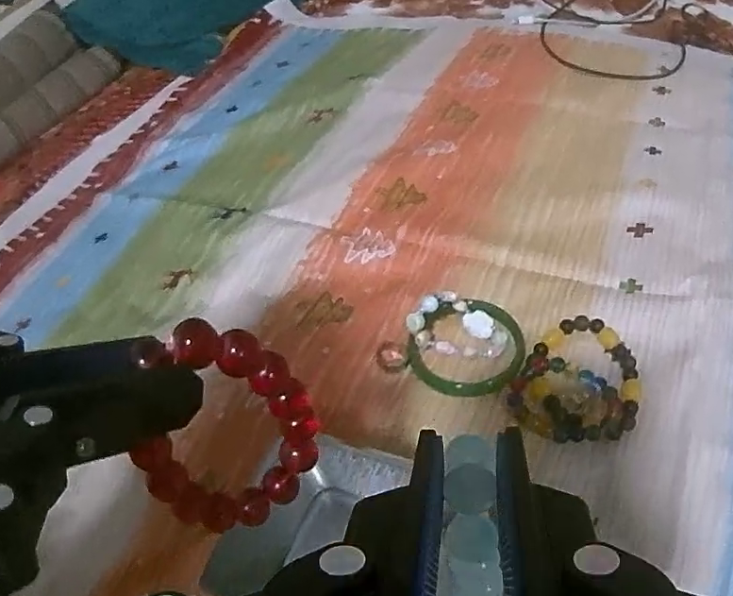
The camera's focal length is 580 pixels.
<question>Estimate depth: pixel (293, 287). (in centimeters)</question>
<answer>41.6 cm</answer>
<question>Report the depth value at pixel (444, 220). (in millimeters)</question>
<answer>440 mm</answer>
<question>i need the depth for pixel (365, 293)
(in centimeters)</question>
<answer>40.0 cm</answer>
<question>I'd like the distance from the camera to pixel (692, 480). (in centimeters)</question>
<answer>26.1 cm</answer>
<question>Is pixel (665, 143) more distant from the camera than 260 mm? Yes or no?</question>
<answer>yes</answer>
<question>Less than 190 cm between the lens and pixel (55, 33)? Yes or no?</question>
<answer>yes</answer>
